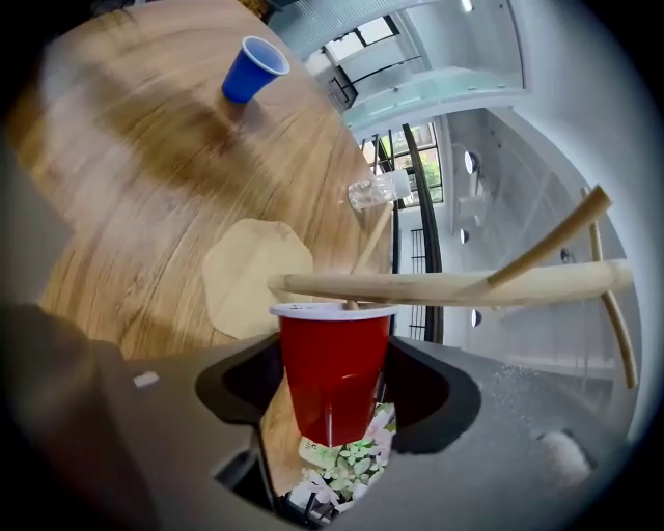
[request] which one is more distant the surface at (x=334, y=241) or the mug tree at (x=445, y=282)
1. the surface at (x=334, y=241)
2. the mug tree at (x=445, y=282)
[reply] 1. the surface at (x=334, y=241)
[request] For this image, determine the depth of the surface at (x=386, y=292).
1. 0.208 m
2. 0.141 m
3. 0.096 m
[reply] 3. 0.096 m
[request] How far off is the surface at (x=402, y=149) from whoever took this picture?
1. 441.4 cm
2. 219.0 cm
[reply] 1. 441.4 cm
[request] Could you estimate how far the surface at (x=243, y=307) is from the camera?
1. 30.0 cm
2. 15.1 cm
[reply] 2. 15.1 cm
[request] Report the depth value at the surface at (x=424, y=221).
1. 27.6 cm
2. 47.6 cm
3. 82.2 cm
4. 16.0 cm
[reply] 3. 82.2 cm
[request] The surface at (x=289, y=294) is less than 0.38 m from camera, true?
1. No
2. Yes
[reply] 2. Yes
